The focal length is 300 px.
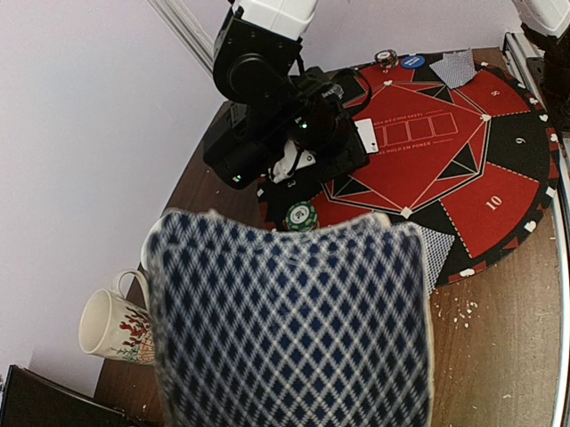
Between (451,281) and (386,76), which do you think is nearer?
(451,281)

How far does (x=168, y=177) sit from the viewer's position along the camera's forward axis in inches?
25.78

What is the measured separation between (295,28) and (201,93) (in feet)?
2.06

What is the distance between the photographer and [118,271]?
1.789 feet

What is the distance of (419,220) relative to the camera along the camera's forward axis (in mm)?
339

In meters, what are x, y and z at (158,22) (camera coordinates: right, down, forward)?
(-0.343, -0.507, 0.592)

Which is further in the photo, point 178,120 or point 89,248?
point 178,120

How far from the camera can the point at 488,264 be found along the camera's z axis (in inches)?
10.71

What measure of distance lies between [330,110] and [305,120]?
0.04 m

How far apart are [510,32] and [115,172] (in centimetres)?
88.2

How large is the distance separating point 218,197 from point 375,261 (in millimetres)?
531

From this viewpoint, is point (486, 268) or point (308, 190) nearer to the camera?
point (486, 268)

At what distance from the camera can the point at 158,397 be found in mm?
379

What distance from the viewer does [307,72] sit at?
258 millimetres

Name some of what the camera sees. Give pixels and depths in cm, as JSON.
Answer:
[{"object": "blue-backed deck", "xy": [295, 320], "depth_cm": 4.8}]

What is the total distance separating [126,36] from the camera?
52.5 centimetres

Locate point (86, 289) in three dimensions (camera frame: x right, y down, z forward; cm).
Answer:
(-40.5, 13.2, 48.0)

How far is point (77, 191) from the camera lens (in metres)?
0.47
